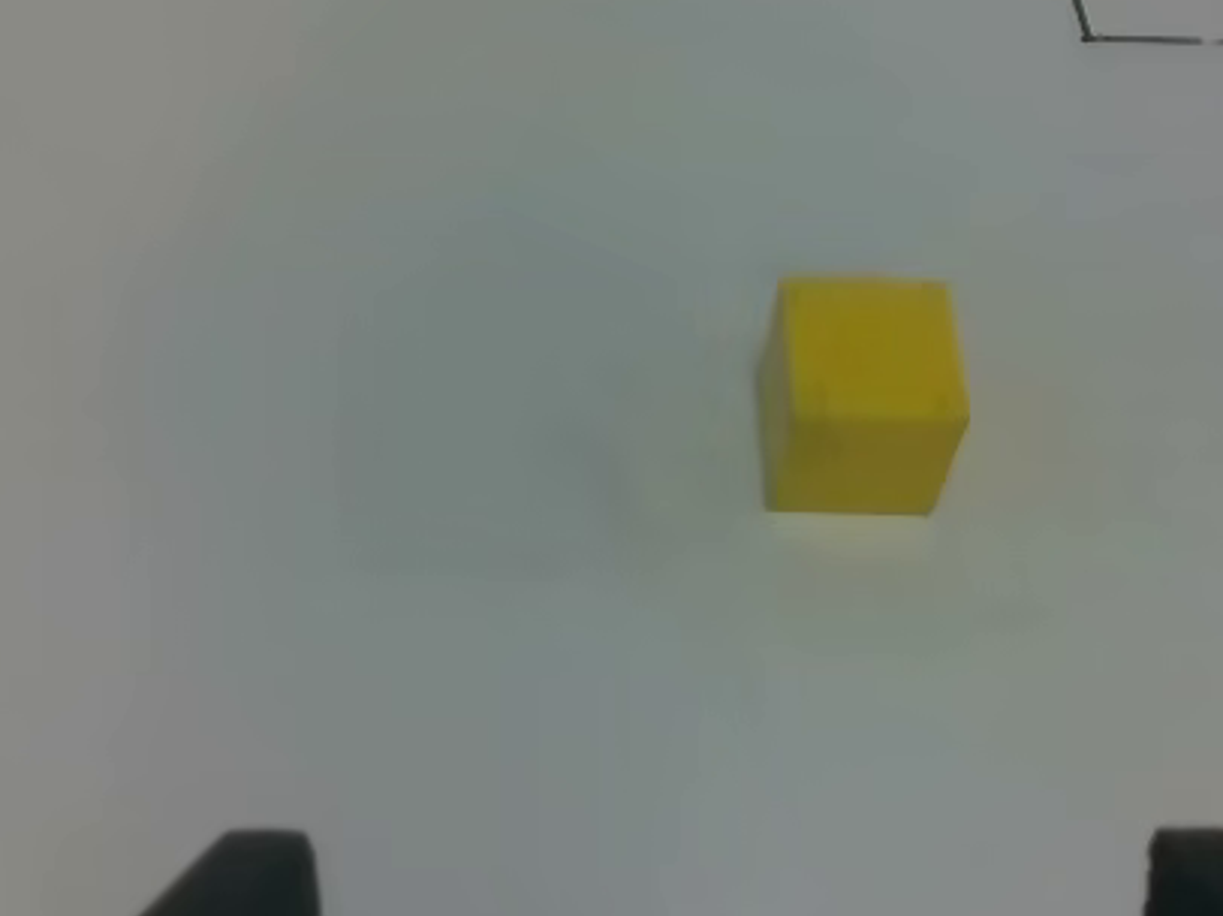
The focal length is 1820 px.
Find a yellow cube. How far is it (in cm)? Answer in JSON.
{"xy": [866, 402], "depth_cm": 39.0}
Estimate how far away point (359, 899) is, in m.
0.351
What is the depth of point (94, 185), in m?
0.450
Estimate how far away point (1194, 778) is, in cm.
38.8
